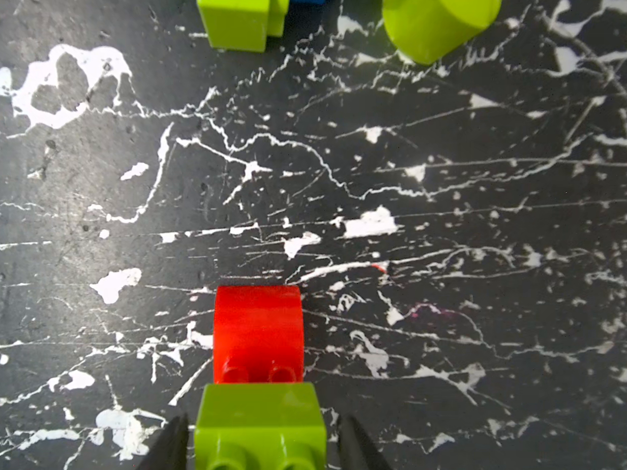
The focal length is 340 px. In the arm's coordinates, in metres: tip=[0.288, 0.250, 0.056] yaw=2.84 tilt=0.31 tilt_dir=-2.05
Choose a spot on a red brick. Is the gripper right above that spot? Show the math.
Red brick: at (258, 333)
Spot straight below the gripper: (266, 436)
Error right in the picture ≈ -0.002 m
Error up in the picture ≈ 0.019 m
Picture right, in the arm's axes = (cos(yaw), sin(yaw)) = (cos(2.84), sin(2.84)) = (-0.955, 0.297)
Picture up, in the arm's axes = (-sin(yaw), cos(yaw)) = (-0.297, -0.955)
Move = error right × picture right + error up × picture up = -0.002 × (-0.955, 0.297) + 0.019 × (-0.297, -0.955) = (-0.004, -0.019) m
Goal = tip + move = (0.288, 0.250) + (-0.004, -0.019) = (0.284, 0.231) m
Length of the move = √((-0.004)² + (-0.019)²) = 0.019 m
Lined up (within 0.02 m)? 0.019 < 0.02, so yes
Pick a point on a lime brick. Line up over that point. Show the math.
Lime brick: at (260, 439)
Spot straight below the gripper: (266, 436)
Error right in the picture ≈ -0.002 m
Error up in the picture ≈ 0.011 m
Picture right, in the arm's axes = (cos(yaw), sin(yaw)) = (cos(2.84), sin(2.84)) = (-0.955, 0.297)
Picture up, in the arm's axes = (-sin(yaw), cos(yaw)) = (-0.297, -0.955)
Move = error right × picture right + error up × picture up = -0.002 × (-0.955, 0.297) + 0.011 × (-0.297, -0.955) = (-0.001, -0.011) m
Goal = tip + move = (0.288, 0.250) + (-0.001, -0.011) = (0.287, 0.239) m
Length of the move = √((-0.001)² + (-0.011)²) = 0.011 m
Lined up already (within 0.02 m)? 0.011 < 0.02, so yes
